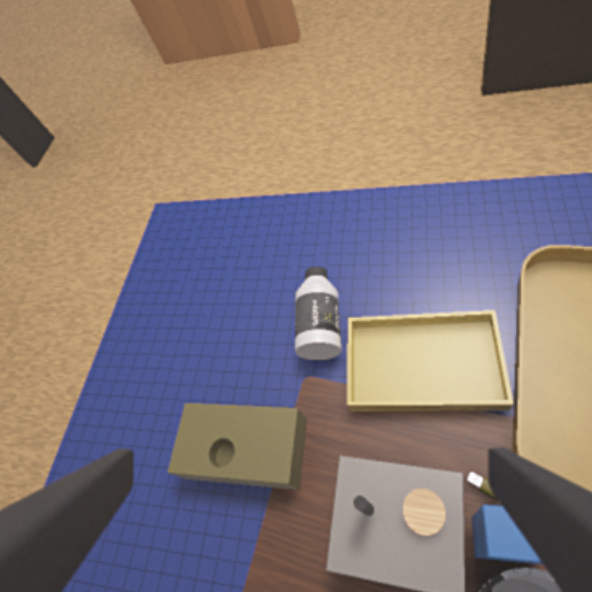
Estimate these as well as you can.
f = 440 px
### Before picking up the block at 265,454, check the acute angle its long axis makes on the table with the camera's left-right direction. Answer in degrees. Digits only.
7

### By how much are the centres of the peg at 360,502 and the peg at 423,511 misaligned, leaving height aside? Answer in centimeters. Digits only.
5

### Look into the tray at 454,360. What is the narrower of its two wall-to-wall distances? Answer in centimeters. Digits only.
10

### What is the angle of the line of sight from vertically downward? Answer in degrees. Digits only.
33

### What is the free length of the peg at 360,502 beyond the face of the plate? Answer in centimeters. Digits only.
6

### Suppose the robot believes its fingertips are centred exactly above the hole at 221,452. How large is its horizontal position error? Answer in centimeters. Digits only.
19

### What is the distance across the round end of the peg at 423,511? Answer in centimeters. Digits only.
3

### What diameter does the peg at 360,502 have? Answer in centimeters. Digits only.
1

